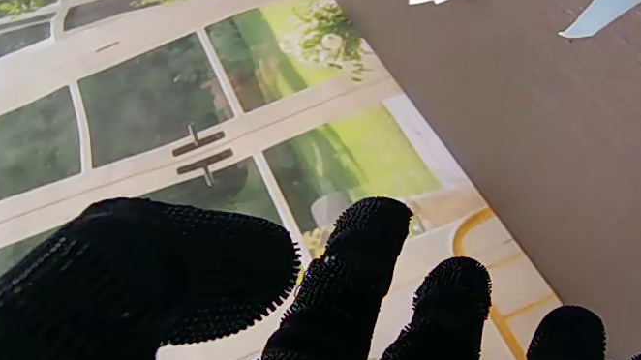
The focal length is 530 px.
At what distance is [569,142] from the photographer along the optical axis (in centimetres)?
36.4

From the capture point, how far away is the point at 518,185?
1.589 feet

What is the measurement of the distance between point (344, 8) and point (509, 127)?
44.9 cm

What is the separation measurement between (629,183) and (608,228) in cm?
6.0

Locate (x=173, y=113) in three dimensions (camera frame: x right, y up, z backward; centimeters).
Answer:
(-20.1, 9.3, -75.0)

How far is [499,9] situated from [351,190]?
292 mm

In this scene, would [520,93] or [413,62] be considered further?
[413,62]

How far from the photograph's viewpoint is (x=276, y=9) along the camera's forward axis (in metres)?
0.86

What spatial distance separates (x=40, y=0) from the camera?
102.8 centimetres

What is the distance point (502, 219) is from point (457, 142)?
98 millimetres

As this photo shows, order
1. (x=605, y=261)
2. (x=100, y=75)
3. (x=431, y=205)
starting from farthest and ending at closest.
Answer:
(x=100, y=75) > (x=431, y=205) > (x=605, y=261)

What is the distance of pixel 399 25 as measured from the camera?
23.48 inches

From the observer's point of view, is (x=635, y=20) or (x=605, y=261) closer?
(x=635, y=20)

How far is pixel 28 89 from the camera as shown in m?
0.85

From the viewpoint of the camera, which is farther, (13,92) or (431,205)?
(13,92)

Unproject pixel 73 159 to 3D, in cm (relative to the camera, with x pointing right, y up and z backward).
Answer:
(-32.9, 3.0, -73.7)

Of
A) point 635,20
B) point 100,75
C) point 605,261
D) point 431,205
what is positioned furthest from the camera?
point 100,75

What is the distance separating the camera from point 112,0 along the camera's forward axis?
38.42 inches

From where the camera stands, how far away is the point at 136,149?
0.72 m

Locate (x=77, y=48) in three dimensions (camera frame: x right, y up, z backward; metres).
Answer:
(-0.400, 0.219, -0.900)

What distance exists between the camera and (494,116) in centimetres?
46.4

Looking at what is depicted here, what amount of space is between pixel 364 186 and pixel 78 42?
597 mm

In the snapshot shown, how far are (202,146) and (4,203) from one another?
0.858 feet
